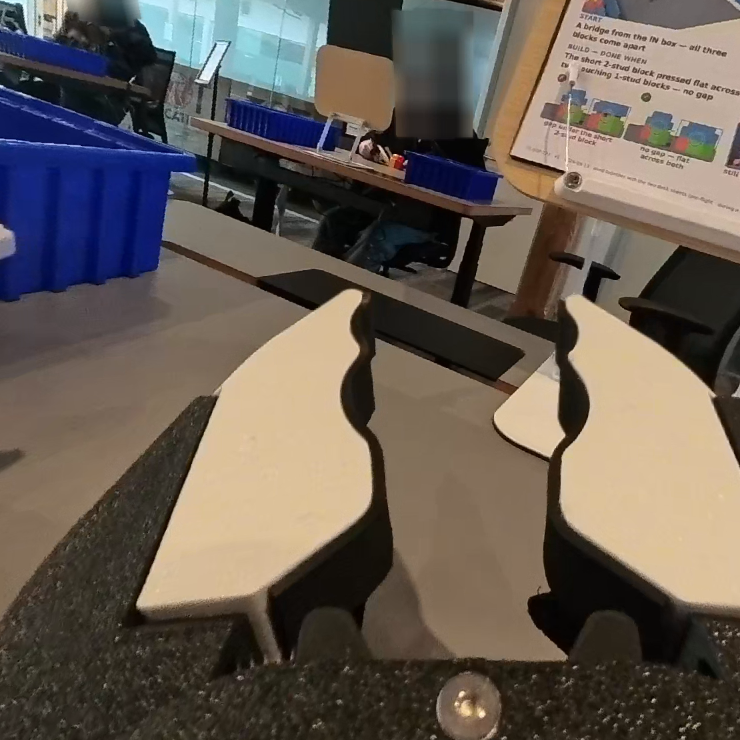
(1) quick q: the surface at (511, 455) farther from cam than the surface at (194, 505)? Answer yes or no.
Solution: yes
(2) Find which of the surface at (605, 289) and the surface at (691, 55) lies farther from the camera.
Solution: the surface at (605, 289)
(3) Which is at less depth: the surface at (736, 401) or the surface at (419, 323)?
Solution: the surface at (736, 401)
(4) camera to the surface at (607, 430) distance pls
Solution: 7.9cm
